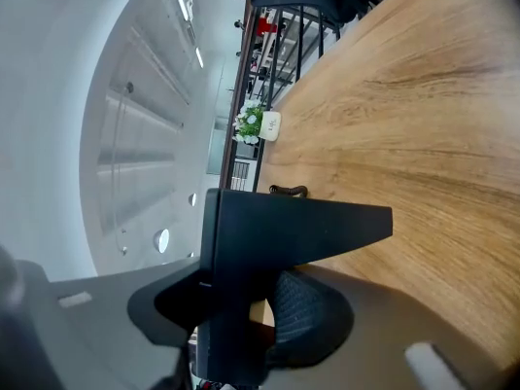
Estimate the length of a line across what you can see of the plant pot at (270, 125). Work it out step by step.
Physical size ≈ 12.1 cm
Edge pixels: (267, 140), (273, 111)
Size in pixels = sqrt((273 - 267)^2 + (140 - 111)^2) = 30 px
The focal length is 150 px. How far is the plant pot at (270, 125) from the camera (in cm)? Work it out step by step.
Distance from the camera = focal length * physical size / size in pixels = 150 * 12.1 / 30 = 60.5 cm
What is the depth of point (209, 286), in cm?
7.3
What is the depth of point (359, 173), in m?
0.177
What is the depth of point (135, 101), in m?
2.441
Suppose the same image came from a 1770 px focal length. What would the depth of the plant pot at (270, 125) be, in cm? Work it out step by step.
Distance from the camera = focal length * physical size / size in pixels = 1770 * 12.1 / 30 = 713.9 cm
